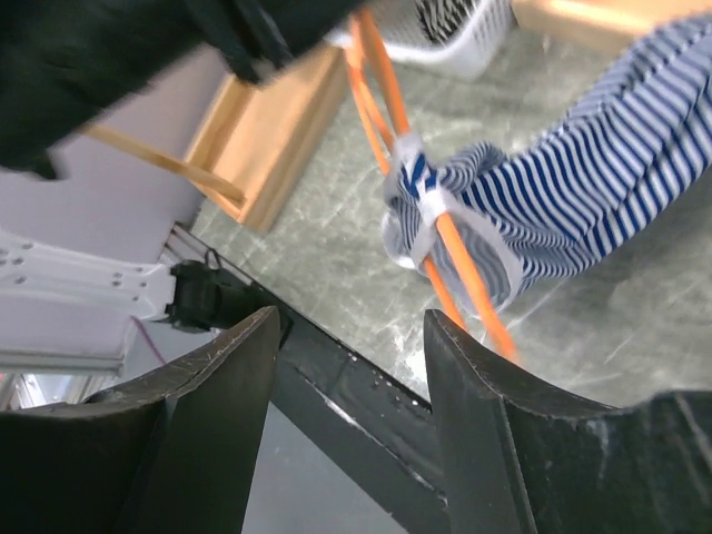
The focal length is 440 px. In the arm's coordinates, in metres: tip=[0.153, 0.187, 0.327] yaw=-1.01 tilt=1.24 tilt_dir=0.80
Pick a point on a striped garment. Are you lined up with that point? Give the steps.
Striped garment: at (542, 211)
Going straight down, the gripper lands at: (566, 366)
Error right in the picture ≈ 0.017 m (as if seen from straight overhead; perspective puts the point's pixel left of the landing spot)
Error up in the picture ≈ 0.115 m
Picture right, in the arm's axes = (cos(yaw), sin(yaw)) = (cos(-1.01), sin(-1.01)) = (0.532, -0.847)
Picture up, in the arm's axes = (-sin(yaw), cos(yaw)) = (0.847, 0.532)
Move = error right × picture right + error up × picture up = 0.017 × (0.532, -0.847) + 0.115 × (0.847, 0.532) = (0.106, 0.047) m
Target = tip + move = (0.153, 0.187) + (0.106, 0.047) = (0.259, 0.234) m
Distance to move = √(0.106² + 0.047²) = 0.116 m
Lined up (within 0.02 m)? 0.116 ≥ 0.02, so no
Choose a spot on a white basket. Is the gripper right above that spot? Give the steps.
White basket: at (465, 56)
Going straight down, the gripper lands at: (566, 366)
Error right in the picture ≈ -0.046 m
Error up in the picture ≈ 0.321 m
Picture right, in the arm's axes = (cos(yaw), sin(yaw)) = (cos(-1.01), sin(-1.01)) = (0.532, -0.847)
Picture up, in the arm's axes = (-sin(yaw), cos(yaw)) = (0.847, 0.532)
Move = error right × picture right + error up × picture up = -0.046 × (0.532, -0.847) + 0.321 × (0.847, 0.532) = (0.247, 0.210) m
Target = tip + move = (0.153, 0.187) + (0.247, 0.210) = (0.400, 0.397) m
Distance to move = √(0.247² + 0.210²) = 0.324 m
Lined up (within 0.02 m)? 0.324 ≥ 0.02, so no
